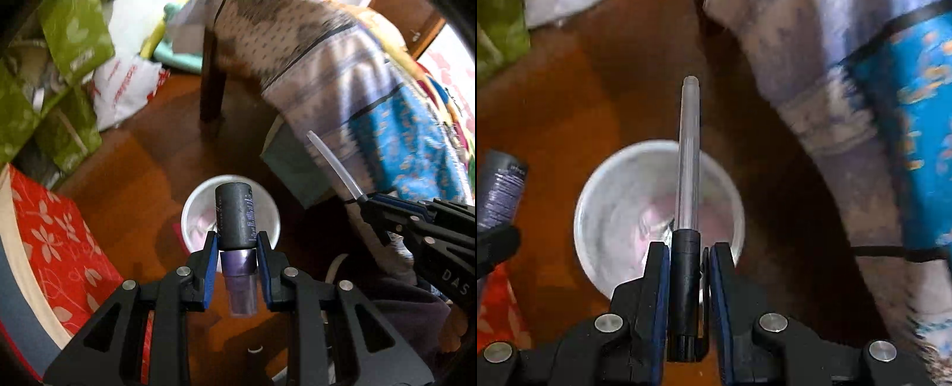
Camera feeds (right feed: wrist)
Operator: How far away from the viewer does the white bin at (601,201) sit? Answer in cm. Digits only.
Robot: 41.0
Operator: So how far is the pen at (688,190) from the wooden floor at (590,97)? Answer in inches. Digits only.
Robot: 22.4
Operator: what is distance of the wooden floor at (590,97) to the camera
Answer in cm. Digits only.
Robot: 63.3
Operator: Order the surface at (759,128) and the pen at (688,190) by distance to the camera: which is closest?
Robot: pen at (688,190)
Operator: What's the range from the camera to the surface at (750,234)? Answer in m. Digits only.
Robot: 0.559
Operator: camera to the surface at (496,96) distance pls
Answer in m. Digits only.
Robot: 0.653
